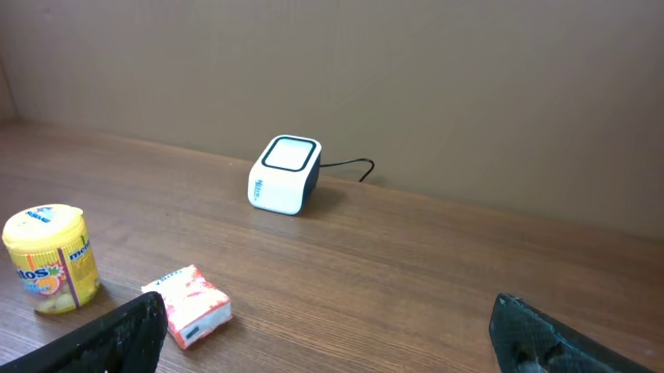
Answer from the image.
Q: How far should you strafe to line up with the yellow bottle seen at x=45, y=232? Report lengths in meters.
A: Should be 0.249 meters to the left.
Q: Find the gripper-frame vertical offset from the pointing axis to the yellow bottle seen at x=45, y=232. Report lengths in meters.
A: Move the gripper 0.087 meters down.
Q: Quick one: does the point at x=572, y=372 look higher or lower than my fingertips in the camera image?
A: In the camera image, the point at x=572, y=372 appears lower than the fingertips.
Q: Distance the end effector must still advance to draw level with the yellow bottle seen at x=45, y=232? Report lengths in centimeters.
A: Roughly 17.4 centimeters.
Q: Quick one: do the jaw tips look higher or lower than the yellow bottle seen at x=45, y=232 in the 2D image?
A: In the 2D image, the jaw tips appear lower than the yellow bottle seen at x=45, y=232.
